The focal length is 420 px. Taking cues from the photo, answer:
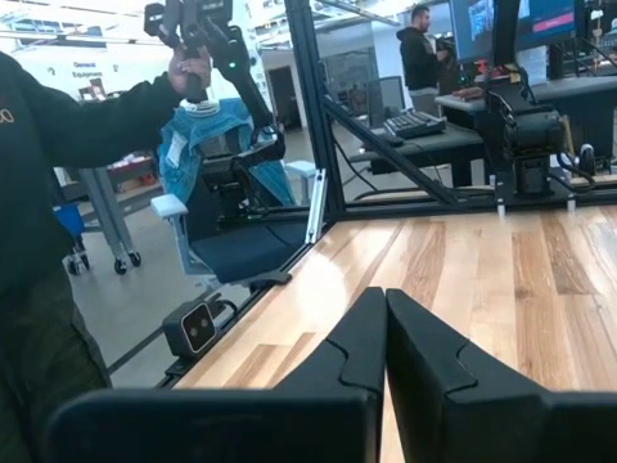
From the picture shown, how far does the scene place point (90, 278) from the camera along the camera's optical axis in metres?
3.468

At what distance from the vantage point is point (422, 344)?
70 millimetres

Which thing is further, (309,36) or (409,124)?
(409,124)

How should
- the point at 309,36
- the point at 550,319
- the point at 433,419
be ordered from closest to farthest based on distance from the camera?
the point at 433,419
the point at 550,319
the point at 309,36

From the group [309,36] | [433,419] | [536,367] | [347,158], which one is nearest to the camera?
[433,419]

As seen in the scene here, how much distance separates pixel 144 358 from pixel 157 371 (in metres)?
0.181

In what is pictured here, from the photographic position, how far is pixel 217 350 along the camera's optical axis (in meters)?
0.467

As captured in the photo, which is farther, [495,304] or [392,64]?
[392,64]

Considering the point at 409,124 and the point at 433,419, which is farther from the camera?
the point at 409,124

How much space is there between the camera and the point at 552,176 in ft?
2.215

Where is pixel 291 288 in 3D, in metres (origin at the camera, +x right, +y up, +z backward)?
(-0.022, -0.079, -0.582)

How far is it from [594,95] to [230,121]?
1451 millimetres

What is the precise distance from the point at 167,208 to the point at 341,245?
106.1 cm

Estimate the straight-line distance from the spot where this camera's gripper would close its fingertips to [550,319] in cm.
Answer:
36.1

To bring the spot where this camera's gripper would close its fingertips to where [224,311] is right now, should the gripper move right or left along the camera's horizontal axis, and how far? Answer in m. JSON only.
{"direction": "left", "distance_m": 0.124}

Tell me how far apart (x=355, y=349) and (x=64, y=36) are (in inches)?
200.92

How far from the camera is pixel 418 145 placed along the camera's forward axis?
110.4 cm

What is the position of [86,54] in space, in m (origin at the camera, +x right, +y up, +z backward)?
(-2.164, 1.737, -4.305)

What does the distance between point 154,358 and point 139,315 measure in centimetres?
59.1

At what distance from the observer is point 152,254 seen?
12.275ft

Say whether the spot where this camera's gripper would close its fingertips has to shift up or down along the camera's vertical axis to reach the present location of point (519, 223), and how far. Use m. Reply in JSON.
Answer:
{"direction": "up", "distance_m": 0.033}

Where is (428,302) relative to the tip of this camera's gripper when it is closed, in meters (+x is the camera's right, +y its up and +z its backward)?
(0.119, -0.063, -0.363)

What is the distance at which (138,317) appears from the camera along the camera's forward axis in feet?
8.494

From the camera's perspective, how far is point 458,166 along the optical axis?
111.6cm

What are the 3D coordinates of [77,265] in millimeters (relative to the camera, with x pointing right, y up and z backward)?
(-1846, -275, -3530)

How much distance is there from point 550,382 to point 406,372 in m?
0.310

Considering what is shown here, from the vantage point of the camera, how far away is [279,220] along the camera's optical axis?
89.2 cm
